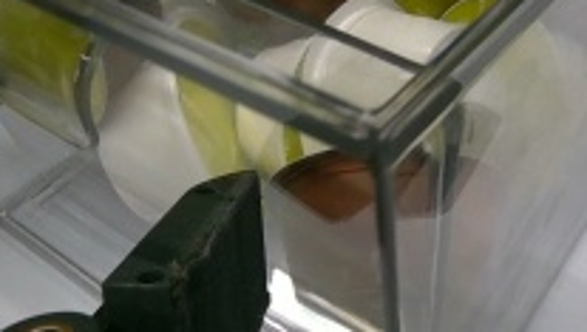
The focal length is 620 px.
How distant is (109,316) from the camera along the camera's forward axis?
6.9 cm

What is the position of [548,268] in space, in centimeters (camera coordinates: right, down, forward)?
(6.5, 2.6, 14.8)

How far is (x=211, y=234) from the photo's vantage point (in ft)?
0.25

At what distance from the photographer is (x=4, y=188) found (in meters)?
0.22

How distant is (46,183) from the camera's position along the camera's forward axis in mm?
215

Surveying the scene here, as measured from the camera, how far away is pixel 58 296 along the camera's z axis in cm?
18.3

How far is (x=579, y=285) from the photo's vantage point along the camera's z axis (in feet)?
0.52

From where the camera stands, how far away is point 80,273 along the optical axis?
0.616ft

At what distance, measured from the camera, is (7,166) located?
224mm

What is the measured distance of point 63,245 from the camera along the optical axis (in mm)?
196
